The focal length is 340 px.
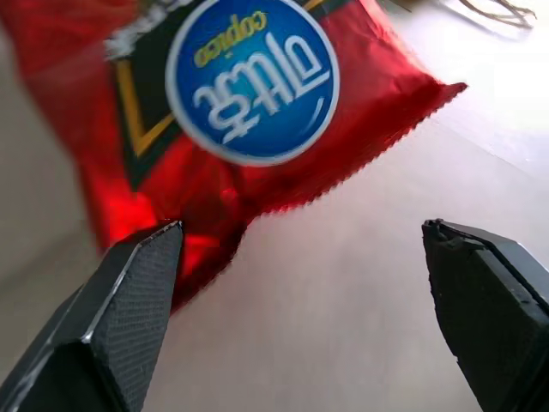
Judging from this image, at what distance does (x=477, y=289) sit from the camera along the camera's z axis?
0.072m

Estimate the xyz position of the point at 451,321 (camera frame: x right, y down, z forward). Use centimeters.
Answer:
(4.6, 2.9, 8.4)

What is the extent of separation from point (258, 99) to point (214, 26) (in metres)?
0.024

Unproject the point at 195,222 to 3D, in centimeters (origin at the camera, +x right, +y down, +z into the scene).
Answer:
(-2.1, 0.5, 9.9)

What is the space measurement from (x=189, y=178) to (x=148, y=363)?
4.9 centimetres

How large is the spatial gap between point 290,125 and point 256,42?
0.084ft

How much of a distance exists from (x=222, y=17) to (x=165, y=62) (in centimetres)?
2.1

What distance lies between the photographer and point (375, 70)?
104mm

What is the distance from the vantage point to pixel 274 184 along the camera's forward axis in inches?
4.05

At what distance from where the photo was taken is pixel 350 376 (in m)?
0.102

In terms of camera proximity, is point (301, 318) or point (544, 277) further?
point (301, 318)

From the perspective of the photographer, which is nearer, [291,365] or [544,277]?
[544,277]

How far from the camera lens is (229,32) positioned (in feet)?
0.316

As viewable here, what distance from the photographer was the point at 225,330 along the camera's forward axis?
0.098 m

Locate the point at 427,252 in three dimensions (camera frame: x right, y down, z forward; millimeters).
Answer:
(45, 13, 97)

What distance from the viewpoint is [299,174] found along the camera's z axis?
0.346 feet

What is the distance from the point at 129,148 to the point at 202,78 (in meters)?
0.029

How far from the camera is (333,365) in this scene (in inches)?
4.05

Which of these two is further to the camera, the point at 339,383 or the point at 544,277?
the point at 339,383

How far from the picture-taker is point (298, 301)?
0.109m

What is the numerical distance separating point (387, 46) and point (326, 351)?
0.097m
